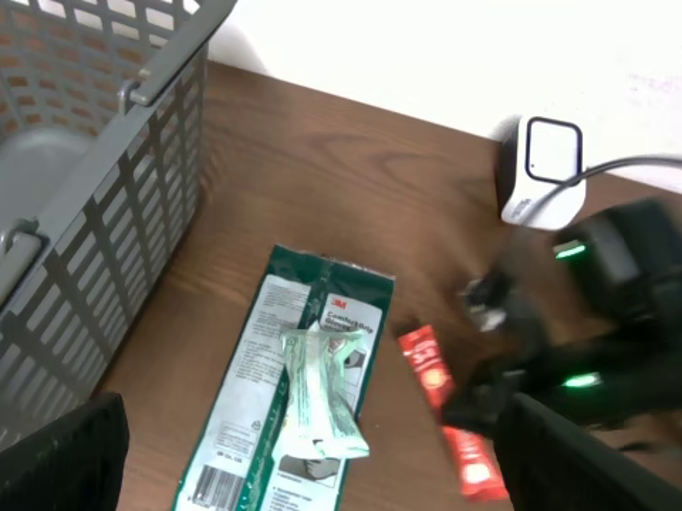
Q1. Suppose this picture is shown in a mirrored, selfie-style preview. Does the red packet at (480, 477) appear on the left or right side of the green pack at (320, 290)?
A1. Left

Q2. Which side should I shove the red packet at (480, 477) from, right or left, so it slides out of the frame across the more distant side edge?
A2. Right

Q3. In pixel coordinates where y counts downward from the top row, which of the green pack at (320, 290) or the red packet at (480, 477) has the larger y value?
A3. The red packet

